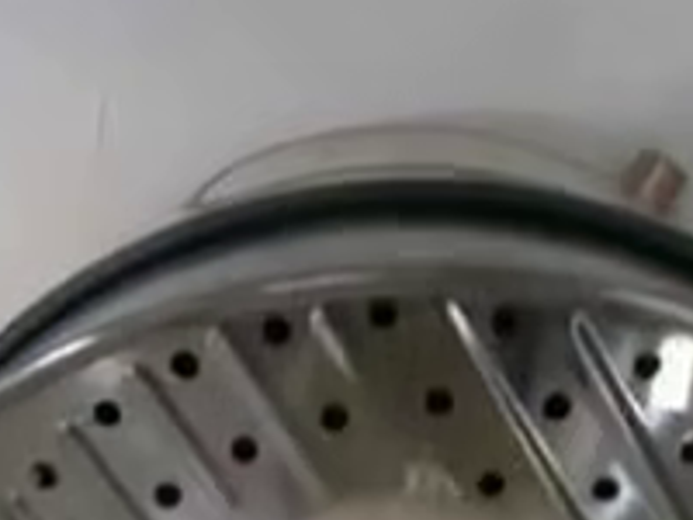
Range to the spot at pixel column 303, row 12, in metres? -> 0.386 m.
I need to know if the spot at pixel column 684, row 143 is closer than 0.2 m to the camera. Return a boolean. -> False
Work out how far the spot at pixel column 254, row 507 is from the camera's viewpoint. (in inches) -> 10.7 in.
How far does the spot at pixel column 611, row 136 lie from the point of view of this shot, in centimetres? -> 39.5 cm.
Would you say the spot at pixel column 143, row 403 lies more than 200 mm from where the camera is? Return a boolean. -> True
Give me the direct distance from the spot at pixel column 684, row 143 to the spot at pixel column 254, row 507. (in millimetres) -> 209 mm.
